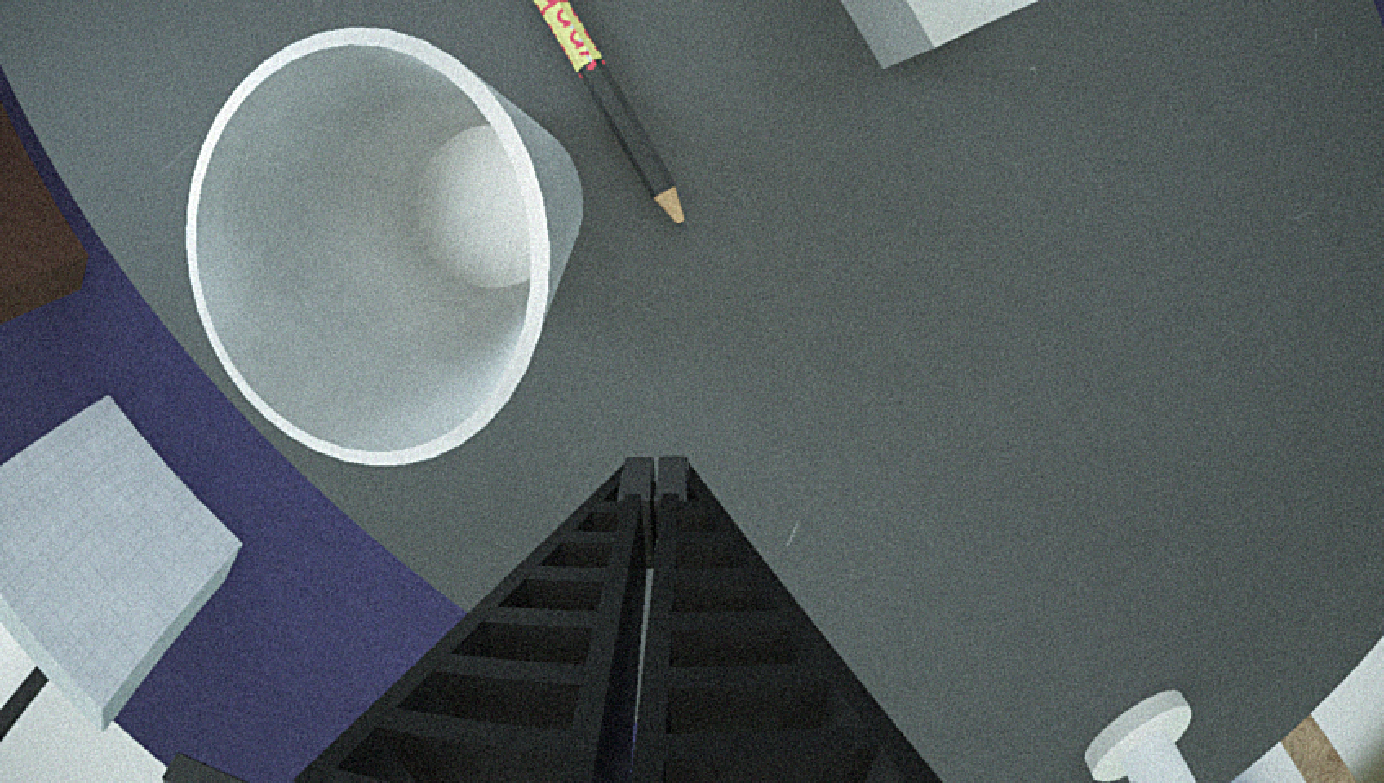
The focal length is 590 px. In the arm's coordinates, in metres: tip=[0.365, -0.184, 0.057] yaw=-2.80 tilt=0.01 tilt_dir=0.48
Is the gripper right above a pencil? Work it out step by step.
Pencil: at (612, 105)
Going straight down, the gripper lands at: (671, 384)
Error right in the picture: about -0.015 m
Error up in the picture: about 0.090 m
Picture right, in the arm's axes = (cos(yaw), sin(yaw)) = (cos(-2.80), sin(-2.80)) = (-0.942, -0.335)
Picture up, in the arm's axes = (-sin(yaw), cos(yaw)) = (0.335, -0.942)
Move = error right * picture right + error up * picture up = -0.015 * (-0.942, -0.335) + 0.090 * (0.335, -0.942) = (0.044, -0.080) m
Goal = tip + move = (0.365, -0.184) + (0.044, -0.080) = (0.409, -0.264) m
Length of the move = sqrt(0.044^2 + (-0.080)^2) = 0.091 m
Lined up (within 0.02 m)? 0.091 >= 0.02, so no
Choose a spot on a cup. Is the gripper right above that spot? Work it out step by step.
Cup: at (377, 243)
Going straight down, the gripper lands at: (671, 384)
Error right in the picture: about -0.085 m
Error up in the picture: about 0.057 m
Picture right, in the arm's axes = (cos(yaw), sin(yaw)) = (cos(-2.80), sin(-2.80)) = (-0.942, -0.335)
Picture up, in the arm's axes = (-sin(yaw), cos(yaw)) = (0.335, -0.942)
Move = error right * picture right + error up * picture up = -0.085 * (-0.942, -0.335) + 0.057 * (0.335, -0.942) = (0.099, -0.025) m
Goal = tip + move = (0.365, -0.184) + (0.099, -0.025) = (0.464, -0.209) m
Length of the move = sqrt(0.099^2 + (-0.025)^2) = 0.102 m
Lined up (within 0.02 m)? 0.102 >= 0.02, so no
